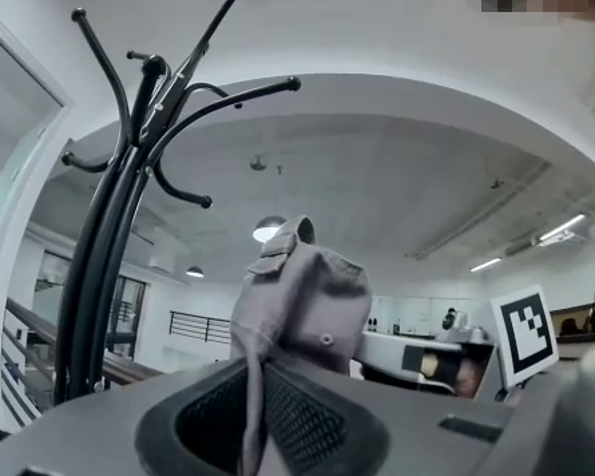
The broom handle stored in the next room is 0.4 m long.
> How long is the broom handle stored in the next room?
0.4 m
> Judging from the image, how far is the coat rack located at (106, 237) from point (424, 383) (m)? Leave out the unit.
0.308
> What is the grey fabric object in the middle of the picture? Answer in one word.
Cap
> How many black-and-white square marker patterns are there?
One
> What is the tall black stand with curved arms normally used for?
Hanging coats and hats
